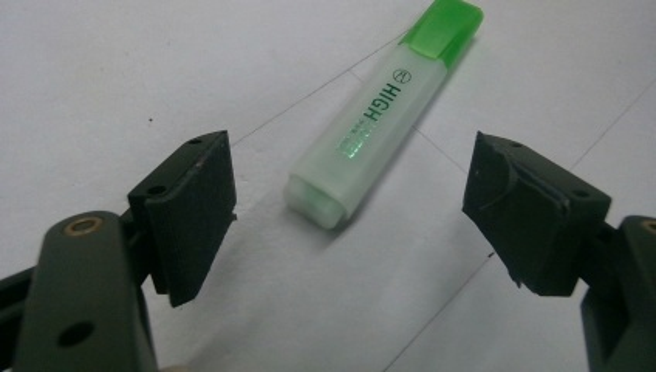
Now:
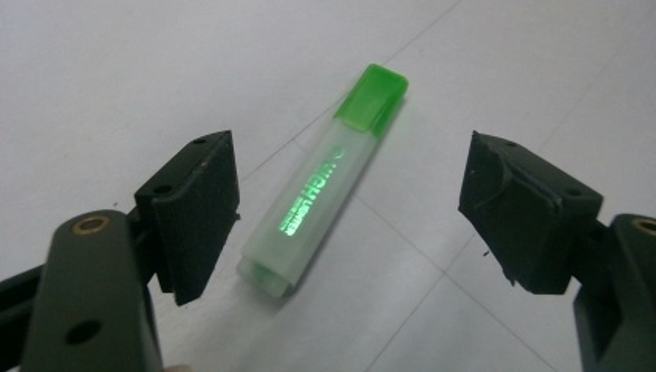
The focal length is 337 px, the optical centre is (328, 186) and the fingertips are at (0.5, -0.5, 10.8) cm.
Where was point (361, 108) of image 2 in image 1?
[430, 36]
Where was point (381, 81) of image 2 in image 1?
[453, 10]
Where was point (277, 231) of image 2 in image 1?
[336, 151]
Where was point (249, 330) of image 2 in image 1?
[293, 264]
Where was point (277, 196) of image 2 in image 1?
[334, 118]
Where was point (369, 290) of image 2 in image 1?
[433, 233]
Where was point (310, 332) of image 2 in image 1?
[364, 272]
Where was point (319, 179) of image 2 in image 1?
[383, 101]
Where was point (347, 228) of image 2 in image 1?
[408, 165]
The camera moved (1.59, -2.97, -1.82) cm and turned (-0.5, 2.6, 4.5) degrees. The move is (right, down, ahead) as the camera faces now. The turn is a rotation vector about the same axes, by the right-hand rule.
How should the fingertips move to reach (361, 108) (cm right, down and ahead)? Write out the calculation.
Match in image 1: (430, 36)
Lens distortion: small
Without the rotation = (430, 36) rotated by (0.5, -2.6, -4.5) degrees = (402, 27)
Disparity in y = 27 − 108 = -81 px
Pixels from centre = 27 − 186 = -159 px
Depth = (focal length × move down − pixels from centre × move ahead) ÷ disparity = (337 × (-2.97) − (-159) × (-1.82)) ÷ (-81) = (-1000.89 − 289.38) ÷ (-81) = -1290.27 ÷ (-81) = 15.9 cm
Right of the camera = (x − centre x) × depth ÷ focal length = (361 − 328) × 15.9 ÷ 337 = 1.6 cm
Down from the camera = (y − centre y) × depth ÷ focal length = (108 − 186) × 15.9 ÷ 337 = -3.7 cm
Offset = (right, down, depth) − fingertips = (1.6, -3.7, 15.9) − (0.5, -0.5, 10.8) = (1.1, -3.2, 5.1) cm
Between the fingers? no
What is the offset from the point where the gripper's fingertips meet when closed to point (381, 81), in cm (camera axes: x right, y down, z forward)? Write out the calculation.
Match in image 1: (453, 10)
Lens distortion: small
Without the rotation = (453, 10) rotated by (0.5, -2.6, -4.5) degrees = (422, 0)
Disparity in y = 0 − 81 = -81 px
Pixels from centre = 0 − 186 = -186 px
Depth = (focal length × move down − pixels from centre × move ahead) ÷ disparity = (337 × (-2.97) − (-186) × (-1.82)) ÷ (-81) = (-1000.89 − 338.52) ÷ (-81) = -1339.41 ÷ (-81) = 16.5 cm
Right of the camera = (x − centre x) × depth ÷ focal length = (381 − 328) × 16.5 ÷ 337 = 2.6 cm
Down from the camera = (y − centre y) × depth ÷ focal length = (81 − 186) × 16.5 ÷ 337 = -5.1 cm
Offset = (right, down, depth) − fingertips = (2.6, -5.1, 16.5) − (0.5, -0.5, 10.8) = (2.1, -4.6, 5.7) cm
Between the fingers? no
